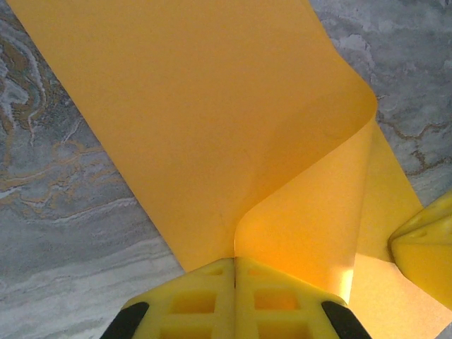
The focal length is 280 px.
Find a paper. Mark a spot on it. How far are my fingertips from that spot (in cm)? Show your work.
Where the fingertips would meet: pixel (233, 274), depth ≈ 9.3 cm
Paper: pixel (227, 109), depth ≈ 10.1 cm
Forward = object depth - fingertip depth = 10.1 - 9.3 = 0.8 cm
Right of the fingertips ≈ -0.2 cm
Down from the fingertips ≈ -5.7 cm
Distance = sqrt(forward^2 + right^2 + down^2) = sqrt(0.8^2 + (-0.2)^2 + (-5.7)^2) = 5.8 cm
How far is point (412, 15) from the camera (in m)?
0.125
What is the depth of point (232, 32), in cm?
10.2
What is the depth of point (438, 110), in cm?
12.6
